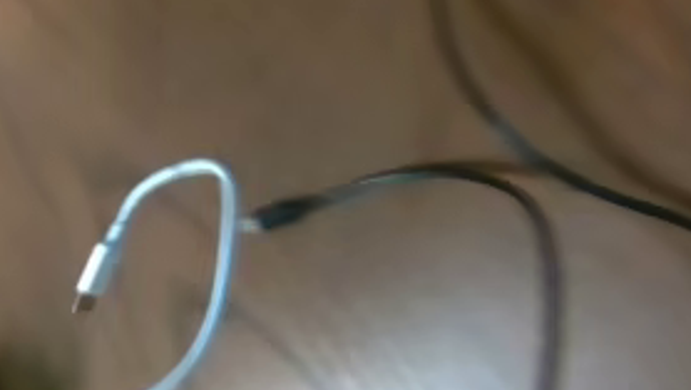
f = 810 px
The photo places the spot at (408, 93) at a depth of 0.356m.
The distance from the camera to the spot at (142, 115) comes out to 0.420m.
Comparing how far the spot at (324, 294) and the spot at (31, 321) are from the camera, the farther is the spot at (31, 321).
From the viewpoint of this photo, the spot at (150, 252) is 0.410m away.
Measured from the camera, the spot at (185, 209) is 0.402m away.
The distance between the lens and the spot at (423, 43) is 0.355m.
